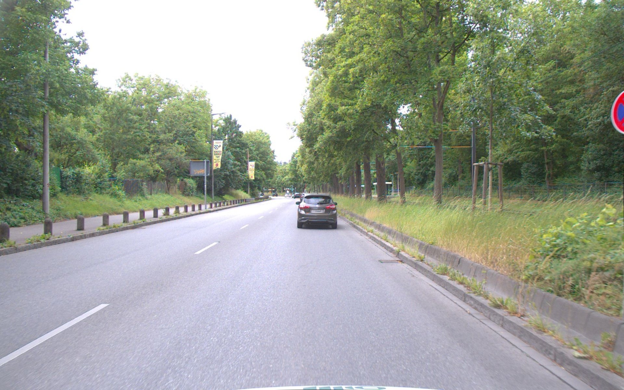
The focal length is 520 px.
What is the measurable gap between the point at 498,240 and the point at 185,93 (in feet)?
232

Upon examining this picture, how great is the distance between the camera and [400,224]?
16.7m

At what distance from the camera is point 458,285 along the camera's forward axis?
27.0 ft

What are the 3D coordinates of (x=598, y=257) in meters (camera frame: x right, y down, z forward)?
(3.32, 0.74, 6.18)

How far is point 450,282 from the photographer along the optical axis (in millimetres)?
8632

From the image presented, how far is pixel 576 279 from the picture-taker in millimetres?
6174

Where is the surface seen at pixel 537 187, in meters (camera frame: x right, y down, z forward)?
(18.04, -0.36, 42.94)

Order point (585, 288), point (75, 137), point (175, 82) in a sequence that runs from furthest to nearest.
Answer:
point (175, 82)
point (75, 137)
point (585, 288)

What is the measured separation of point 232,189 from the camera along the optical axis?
79.6m

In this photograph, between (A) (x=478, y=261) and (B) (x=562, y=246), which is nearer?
(B) (x=562, y=246)

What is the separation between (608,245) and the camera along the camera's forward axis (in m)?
6.70

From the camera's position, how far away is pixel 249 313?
263 inches

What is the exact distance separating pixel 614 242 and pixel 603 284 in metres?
0.98

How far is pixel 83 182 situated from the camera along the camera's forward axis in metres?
32.1

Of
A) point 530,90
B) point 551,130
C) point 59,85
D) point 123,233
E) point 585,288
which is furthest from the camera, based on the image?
point 551,130

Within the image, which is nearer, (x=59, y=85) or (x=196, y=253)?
(x=196, y=253)

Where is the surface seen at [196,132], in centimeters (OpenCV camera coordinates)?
(-1429, -674, 6218)

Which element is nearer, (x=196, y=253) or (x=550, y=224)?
(x=550, y=224)

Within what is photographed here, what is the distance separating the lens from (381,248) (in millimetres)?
14969

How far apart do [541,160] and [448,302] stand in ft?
129

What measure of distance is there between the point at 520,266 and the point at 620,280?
166 centimetres

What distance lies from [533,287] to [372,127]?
2184 cm

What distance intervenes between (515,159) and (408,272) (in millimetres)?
39400
